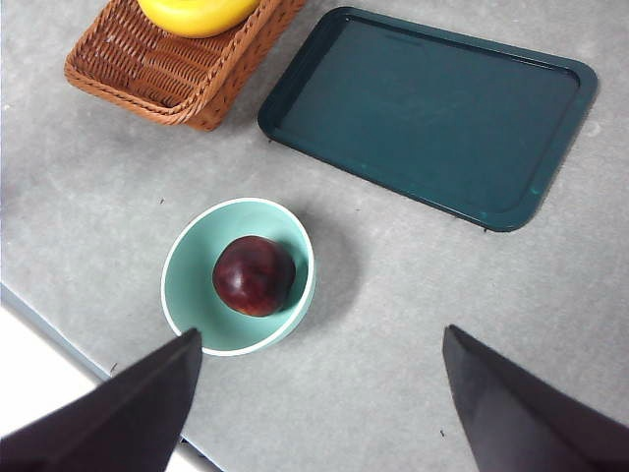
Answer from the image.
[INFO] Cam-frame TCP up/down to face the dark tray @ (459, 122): up
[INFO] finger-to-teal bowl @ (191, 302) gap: 254 mm
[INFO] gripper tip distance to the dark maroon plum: 205 mm
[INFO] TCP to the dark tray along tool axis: 285 mm
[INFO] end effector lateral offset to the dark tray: 117 mm to the right
